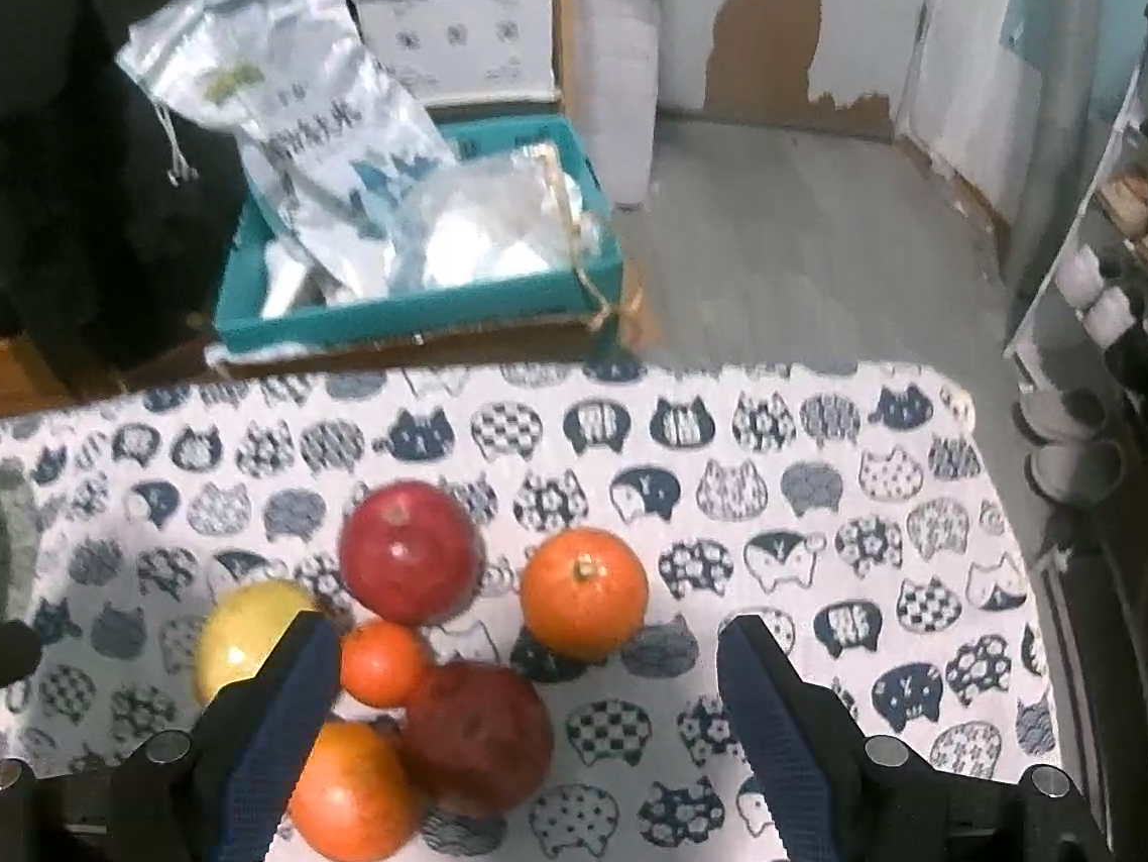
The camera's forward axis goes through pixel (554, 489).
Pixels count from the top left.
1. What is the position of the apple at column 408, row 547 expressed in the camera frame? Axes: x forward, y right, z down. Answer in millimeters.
(278, -55, 37)
